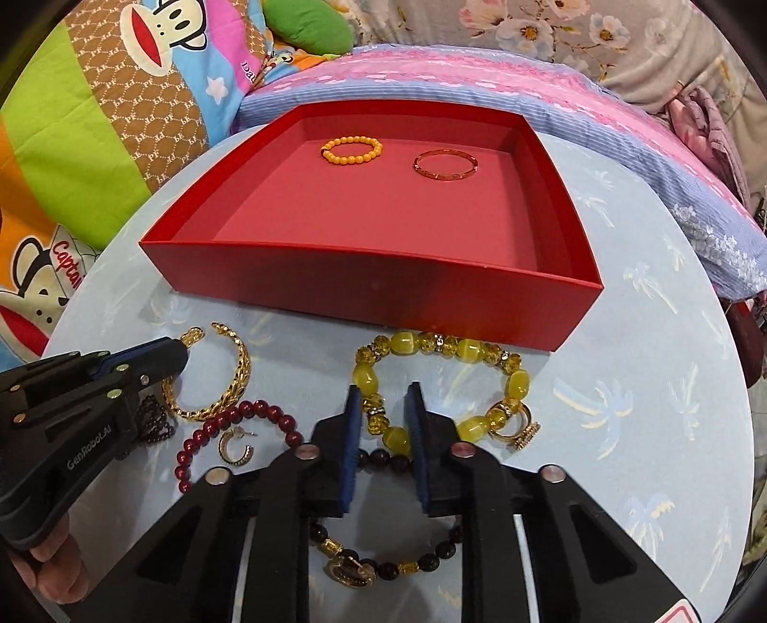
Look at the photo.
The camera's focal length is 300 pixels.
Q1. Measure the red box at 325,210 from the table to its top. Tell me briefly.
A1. It stands 5.2 centimeters high.

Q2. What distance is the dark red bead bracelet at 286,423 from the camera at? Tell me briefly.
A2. 12.0 centimeters from the camera.

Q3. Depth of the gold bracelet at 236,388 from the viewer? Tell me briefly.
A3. About 13.1 centimeters.

